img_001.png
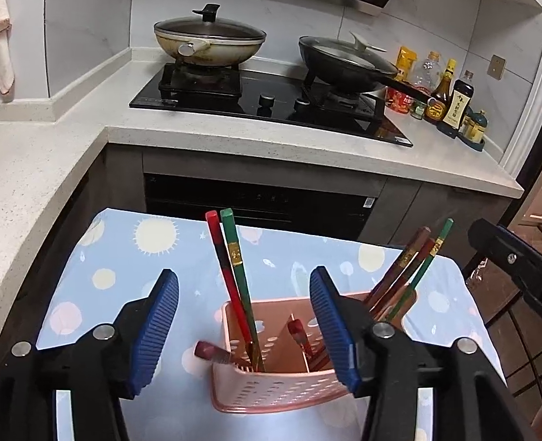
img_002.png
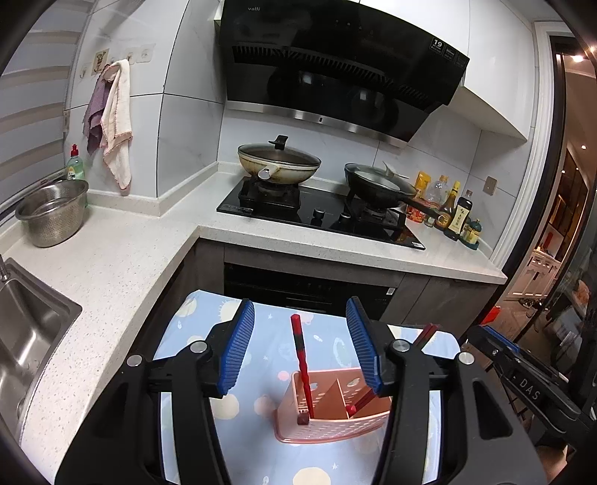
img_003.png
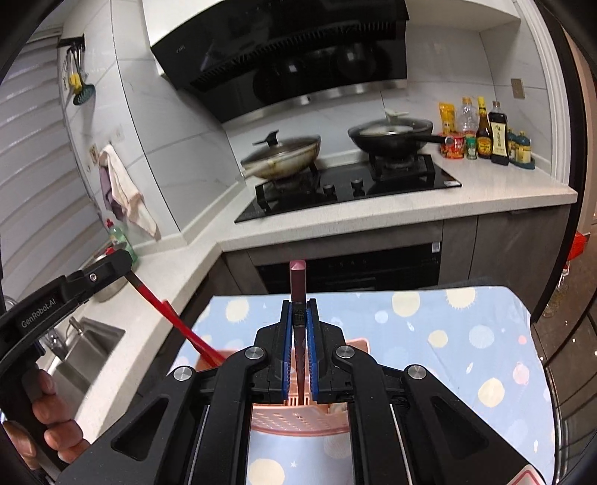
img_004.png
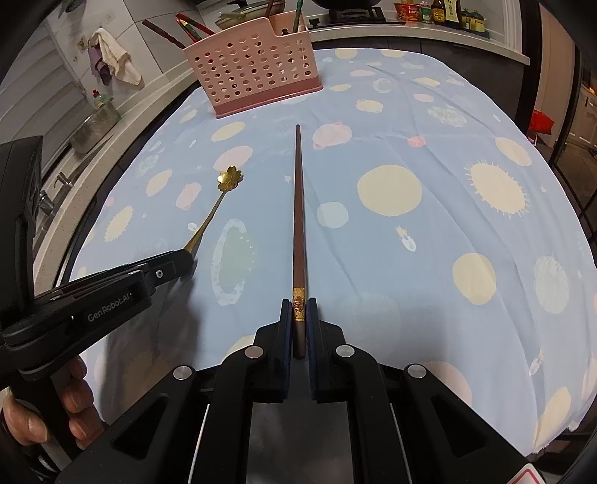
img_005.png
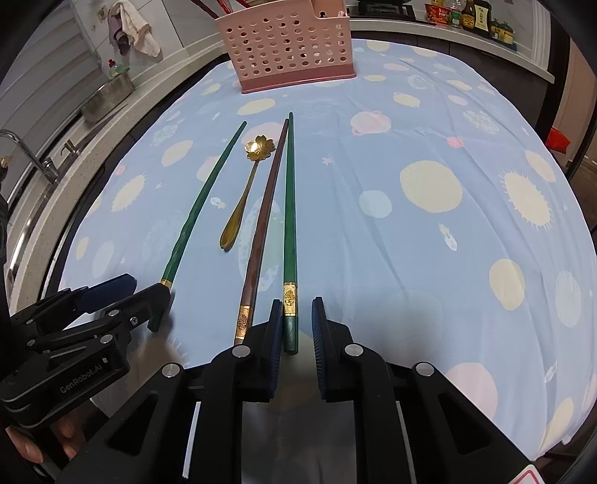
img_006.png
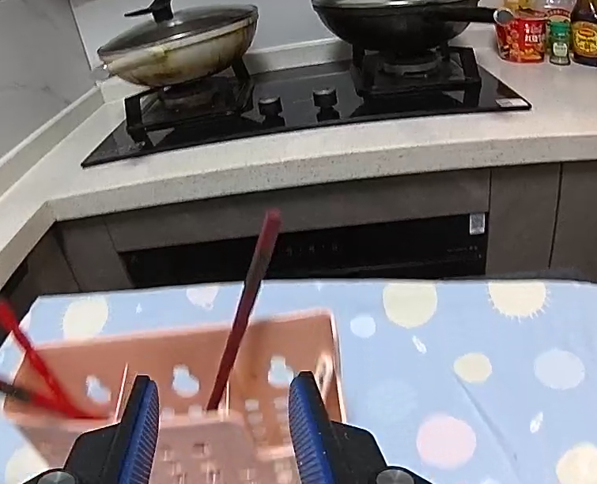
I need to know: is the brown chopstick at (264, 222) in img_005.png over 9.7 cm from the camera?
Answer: Yes
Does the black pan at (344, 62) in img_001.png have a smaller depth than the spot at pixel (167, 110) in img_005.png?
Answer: No
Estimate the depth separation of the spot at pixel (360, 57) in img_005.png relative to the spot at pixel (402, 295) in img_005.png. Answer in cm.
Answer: 20.5 cm
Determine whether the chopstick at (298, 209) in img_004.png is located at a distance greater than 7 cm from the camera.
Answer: Yes
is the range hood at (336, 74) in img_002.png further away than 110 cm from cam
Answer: No
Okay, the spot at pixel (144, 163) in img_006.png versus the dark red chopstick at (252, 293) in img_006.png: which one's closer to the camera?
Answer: The dark red chopstick at (252, 293) in img_006.png
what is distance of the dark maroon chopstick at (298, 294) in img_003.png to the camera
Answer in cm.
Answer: 10.7 cm
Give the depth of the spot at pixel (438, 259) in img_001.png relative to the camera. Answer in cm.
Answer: 52.0 cm
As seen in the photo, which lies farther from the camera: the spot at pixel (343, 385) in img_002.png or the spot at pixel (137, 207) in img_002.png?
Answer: The spot at pixel (137, 207) in img_002.png
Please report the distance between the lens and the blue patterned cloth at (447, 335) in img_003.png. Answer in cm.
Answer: 30.1 cm
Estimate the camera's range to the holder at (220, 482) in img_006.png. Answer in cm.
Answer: 24.8 cm
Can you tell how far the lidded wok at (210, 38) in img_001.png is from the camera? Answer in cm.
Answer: 60.9 cm
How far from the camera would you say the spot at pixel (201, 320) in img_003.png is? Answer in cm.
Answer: 49.8 cm
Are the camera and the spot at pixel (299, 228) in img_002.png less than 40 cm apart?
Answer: No
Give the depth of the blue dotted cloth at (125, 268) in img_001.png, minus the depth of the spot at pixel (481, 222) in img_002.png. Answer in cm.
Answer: -61.4 cm
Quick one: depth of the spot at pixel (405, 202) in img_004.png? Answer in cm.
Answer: 15.6 cm
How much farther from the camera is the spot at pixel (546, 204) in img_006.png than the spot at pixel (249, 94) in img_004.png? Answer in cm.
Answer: 39.6 cm
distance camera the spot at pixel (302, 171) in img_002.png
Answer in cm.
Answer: 77.0 cm
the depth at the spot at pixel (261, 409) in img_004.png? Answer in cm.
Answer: 10.8 cm
